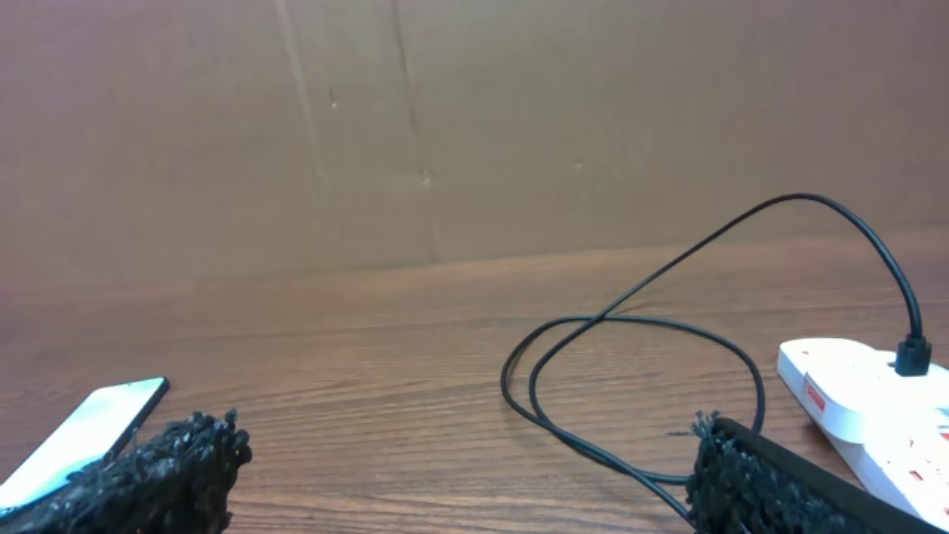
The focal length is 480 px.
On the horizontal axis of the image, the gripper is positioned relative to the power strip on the left.
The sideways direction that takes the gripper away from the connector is left.
